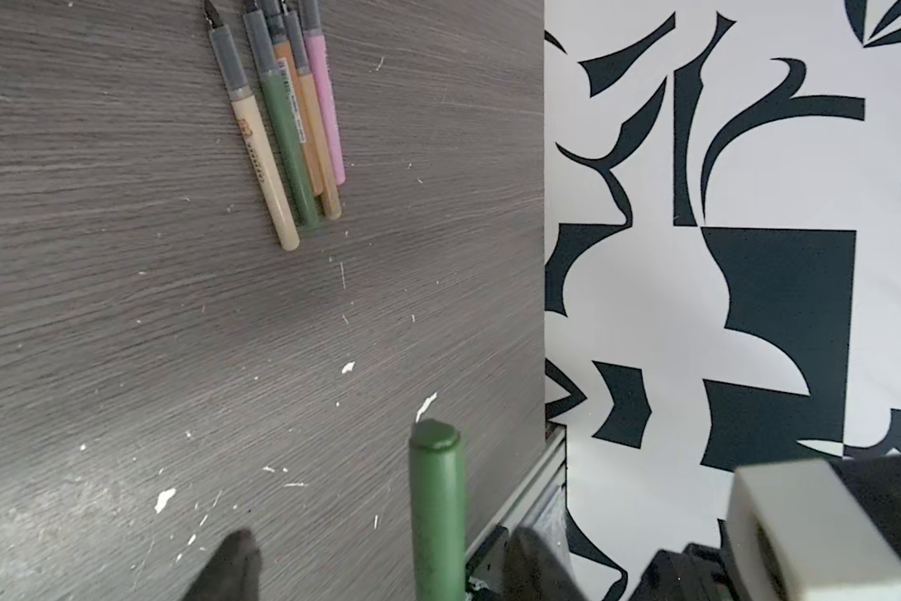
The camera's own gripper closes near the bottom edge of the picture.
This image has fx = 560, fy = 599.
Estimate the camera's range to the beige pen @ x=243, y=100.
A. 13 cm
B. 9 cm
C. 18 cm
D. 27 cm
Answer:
D.
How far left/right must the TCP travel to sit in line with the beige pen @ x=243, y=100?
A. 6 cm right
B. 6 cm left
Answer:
B.
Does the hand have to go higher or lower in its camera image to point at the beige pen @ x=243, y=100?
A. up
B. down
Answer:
A.
